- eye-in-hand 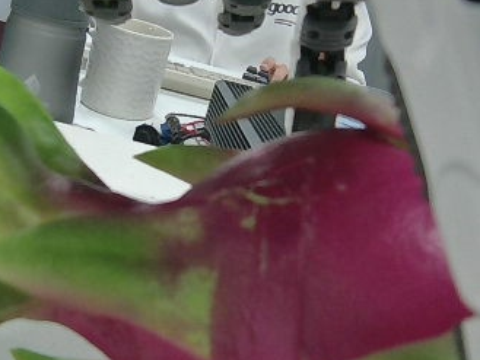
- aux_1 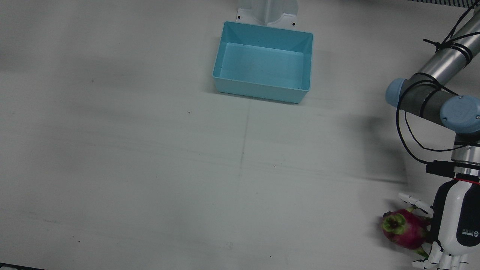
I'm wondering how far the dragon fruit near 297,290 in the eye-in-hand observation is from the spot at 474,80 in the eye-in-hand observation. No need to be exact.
roughly 2 in
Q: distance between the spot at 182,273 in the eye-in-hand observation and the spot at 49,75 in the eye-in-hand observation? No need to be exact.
~20 in
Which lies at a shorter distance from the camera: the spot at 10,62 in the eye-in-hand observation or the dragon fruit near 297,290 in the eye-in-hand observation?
The dragon fruit near 297,290 in the eye-in-hand observation.
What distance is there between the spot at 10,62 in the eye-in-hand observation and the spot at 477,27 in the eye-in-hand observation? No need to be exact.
They're about 22 in apart.
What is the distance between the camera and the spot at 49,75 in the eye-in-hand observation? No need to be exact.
Depth: 23 in.
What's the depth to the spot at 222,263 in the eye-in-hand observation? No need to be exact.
About 5 in from the camera.
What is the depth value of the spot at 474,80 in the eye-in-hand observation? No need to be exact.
3 in, roughly.
